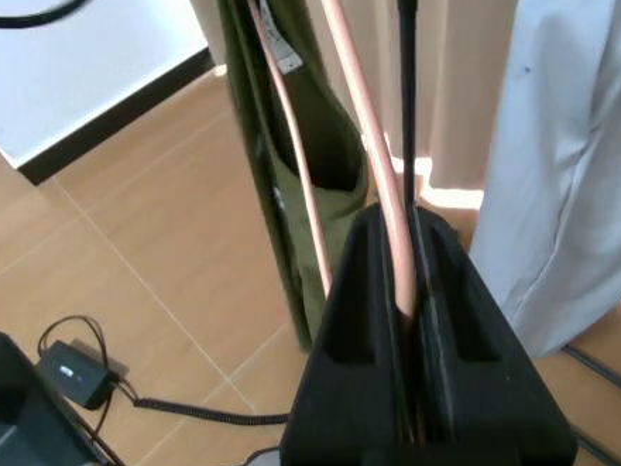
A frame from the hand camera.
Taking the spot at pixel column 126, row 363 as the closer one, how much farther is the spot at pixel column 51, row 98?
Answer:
The offset in depth of the spot at pixel column 51, row 98 relative to the spot at pixel column 126, row 363 is 41 centimetres.
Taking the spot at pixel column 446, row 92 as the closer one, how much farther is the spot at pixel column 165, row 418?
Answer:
The offset in depth of the spot at pixel column 165, row 418 relative to the spot at pixel column 446, row 92 is 25 centimetres.
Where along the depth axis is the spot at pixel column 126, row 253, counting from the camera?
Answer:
The spot at pixel column 126, row 253 appears at a camera distance of 139 centimetres.
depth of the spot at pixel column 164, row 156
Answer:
From where the picture was taken, the spot at pixel column 164, row 156 is about 155 centimetres away.
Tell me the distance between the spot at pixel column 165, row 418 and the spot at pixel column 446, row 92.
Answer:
The straight-line distance between the spot at pixel column 165, row 418 and the spot at pixel column 446, row 92 is 95 centimetres.
